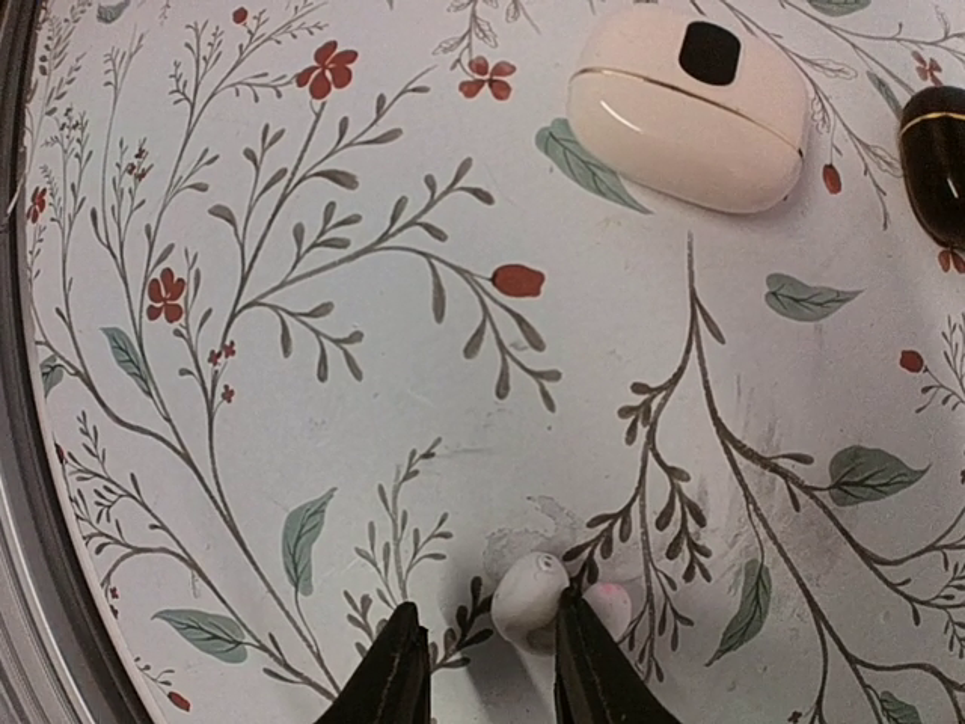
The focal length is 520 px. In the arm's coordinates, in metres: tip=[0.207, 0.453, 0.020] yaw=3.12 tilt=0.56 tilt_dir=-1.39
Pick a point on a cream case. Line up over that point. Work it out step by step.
Cream case: at (685, 101)
Spot straight below the gripper: (494, 612)
Gap right in the image: about 0.042 m
Gap up in the image: about 0.100 m
Image right, in the arm's axes = (cos(yaw), sin(yaw)) = (cos(3.12), sin(3.12)) = (-1.000, 0.022)
Image up, in the arm's axes = (-sin(yaw), cos(yaw)) = (-0.022, -1.000)
Move = gap right * image right + gap up * image up = 0.042 * (-1.000, 0.022) + 0.100 * (-0.022, -1.000) = (-0.044, -0.099) m
New position = tip + move = (0.207, 0.453) + (-0.044, -0.099) = (0.163, 0.354) m
Length of the move = sqrt((-0.044)^2 + (-0.099)^2) = 0.108 m
Lined up before moving (within 0.02 m)? 0.108 >= 0.02, so no
